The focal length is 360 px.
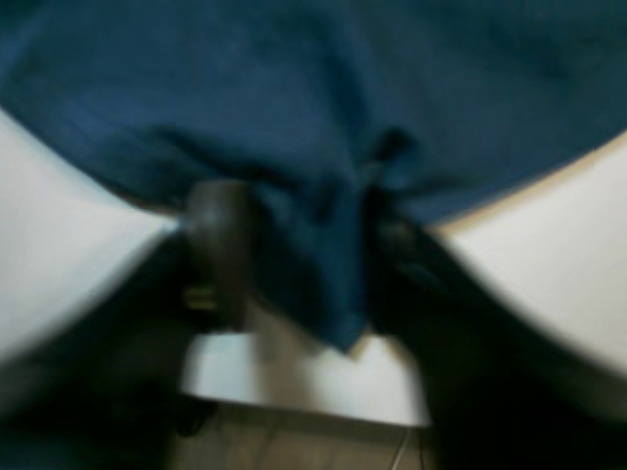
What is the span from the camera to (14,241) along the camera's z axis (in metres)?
0.103

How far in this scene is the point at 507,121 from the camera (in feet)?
0.354

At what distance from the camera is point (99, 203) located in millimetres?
103

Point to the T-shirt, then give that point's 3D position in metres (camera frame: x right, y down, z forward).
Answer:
(308, 85), at (-0.001, -0.041, 0.100)

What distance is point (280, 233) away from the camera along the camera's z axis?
0.098 metres

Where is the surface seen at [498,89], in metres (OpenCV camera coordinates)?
(0.055, -0.044, 0.109)

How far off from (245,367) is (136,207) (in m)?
0.058

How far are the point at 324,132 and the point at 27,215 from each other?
0.090 meters

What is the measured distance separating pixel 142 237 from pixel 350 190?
6.2cm

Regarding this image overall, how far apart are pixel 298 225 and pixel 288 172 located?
15 millimetres

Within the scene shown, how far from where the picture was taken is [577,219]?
11.4 centimetres

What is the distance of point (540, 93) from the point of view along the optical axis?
0.111 metres

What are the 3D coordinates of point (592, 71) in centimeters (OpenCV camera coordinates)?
(8.5, -5.0, 11.0)

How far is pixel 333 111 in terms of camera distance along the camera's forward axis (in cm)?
9.9

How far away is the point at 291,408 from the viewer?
112 millimetres
